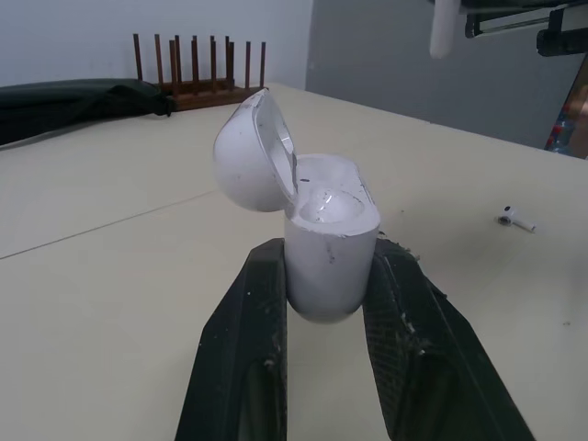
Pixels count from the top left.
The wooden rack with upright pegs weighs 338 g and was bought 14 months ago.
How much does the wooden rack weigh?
338 g
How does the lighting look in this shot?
Soft and fairly dim
How far away does the point at (x=375, y=298) sit from the point where this was shot? Round it.
0.08 metres
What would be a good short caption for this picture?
Gripper holding an open white case
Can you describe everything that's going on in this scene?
Two dark gripper fingers hold a small, glossy white case with its rounded lid flipped open, above a pale tabletop. A wooden rack with upright pegs and some dark fabric sit toward the back. A small white and dark item lies on the table to the right, and part of some dark equipment shows at the top right.
